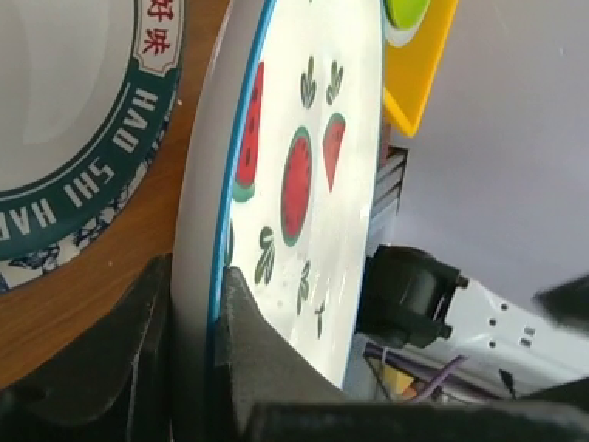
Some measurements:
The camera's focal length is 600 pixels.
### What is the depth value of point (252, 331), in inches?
I'd estimate 3.8 in.

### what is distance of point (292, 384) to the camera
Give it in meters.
Roughly 0.078 m.

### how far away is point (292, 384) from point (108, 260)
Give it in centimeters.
I get 30.8 cm.

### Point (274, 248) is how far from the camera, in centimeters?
That's 19.9 cm.

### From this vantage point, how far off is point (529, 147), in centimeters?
Its depth is about 76.9 cm.

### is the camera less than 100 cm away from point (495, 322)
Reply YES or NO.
YES

